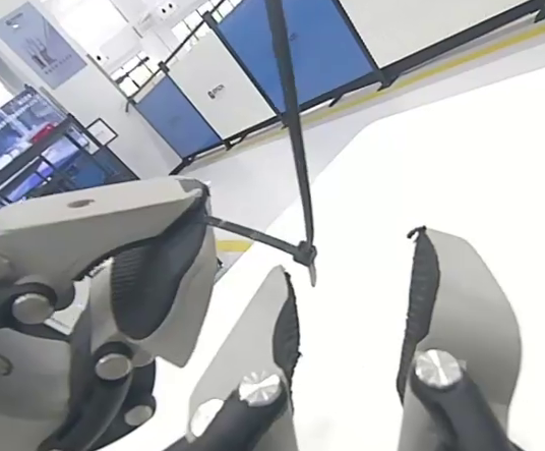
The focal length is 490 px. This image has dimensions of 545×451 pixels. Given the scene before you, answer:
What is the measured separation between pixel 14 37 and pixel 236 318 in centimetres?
511.5

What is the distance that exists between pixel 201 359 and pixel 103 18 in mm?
6807

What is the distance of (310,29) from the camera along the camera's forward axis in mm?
3278

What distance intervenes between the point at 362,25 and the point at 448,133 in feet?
9.017

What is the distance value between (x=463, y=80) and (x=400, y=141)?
1973mm

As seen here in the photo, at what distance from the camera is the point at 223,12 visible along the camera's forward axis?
12.264ft

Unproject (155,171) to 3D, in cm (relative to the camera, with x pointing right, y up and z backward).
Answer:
(-115.6, 53.7, -531.7)

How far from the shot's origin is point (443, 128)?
514mm

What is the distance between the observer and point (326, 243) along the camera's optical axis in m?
0.484

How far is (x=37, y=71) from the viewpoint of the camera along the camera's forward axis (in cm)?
486.1

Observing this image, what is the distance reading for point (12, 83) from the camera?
4.961 meters

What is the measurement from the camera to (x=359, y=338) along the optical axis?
328mm

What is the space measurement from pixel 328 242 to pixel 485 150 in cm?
17.9

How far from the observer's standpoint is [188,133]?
516.7 centimetres

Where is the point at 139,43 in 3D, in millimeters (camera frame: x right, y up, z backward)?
(-1555, 2259, -6524)

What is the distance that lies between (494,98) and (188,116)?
4621 mm

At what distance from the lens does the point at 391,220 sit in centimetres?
43.0

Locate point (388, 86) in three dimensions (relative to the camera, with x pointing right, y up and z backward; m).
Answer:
(0.796, 0.880, -2.982)
